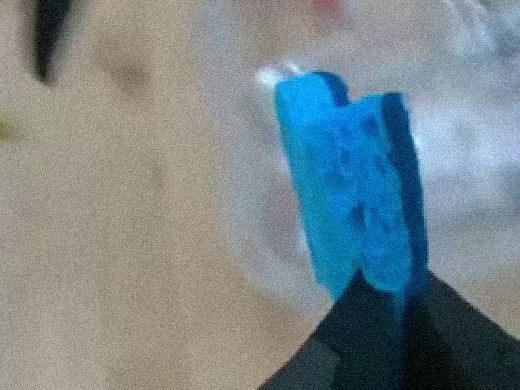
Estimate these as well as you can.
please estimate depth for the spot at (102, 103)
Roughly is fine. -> I'd estimate 43 cm.
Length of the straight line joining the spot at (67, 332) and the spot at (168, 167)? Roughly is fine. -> It comes to 12 cm.
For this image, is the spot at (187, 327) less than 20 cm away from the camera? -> no
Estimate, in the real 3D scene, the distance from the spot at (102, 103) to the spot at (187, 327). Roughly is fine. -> Roughly 19 cm in a straight line.
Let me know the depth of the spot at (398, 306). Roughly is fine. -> About 9 cm.
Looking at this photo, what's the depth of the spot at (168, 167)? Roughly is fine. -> 40 cm.
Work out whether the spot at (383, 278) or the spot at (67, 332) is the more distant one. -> The farther one is the spot at (67, 332).
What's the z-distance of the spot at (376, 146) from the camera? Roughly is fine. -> Approximately 9 cm.
